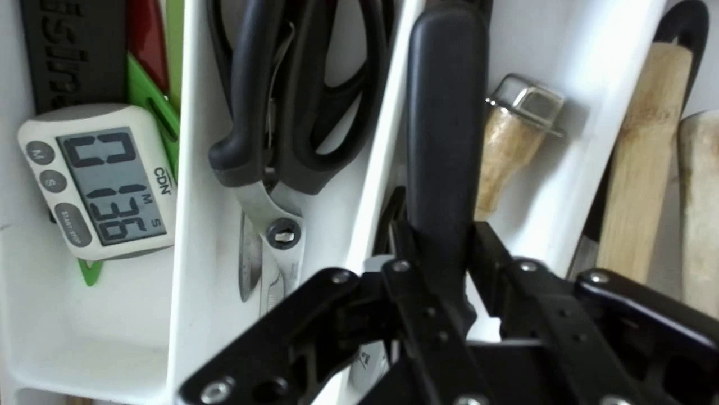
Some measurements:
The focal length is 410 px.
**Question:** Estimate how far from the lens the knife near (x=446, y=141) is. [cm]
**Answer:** 15.0cm

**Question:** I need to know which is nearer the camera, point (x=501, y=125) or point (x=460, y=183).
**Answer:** point (x=460, y=183)

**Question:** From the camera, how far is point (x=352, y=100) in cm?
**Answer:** 21.2cm

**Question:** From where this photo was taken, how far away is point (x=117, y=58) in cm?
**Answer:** 20.6cm

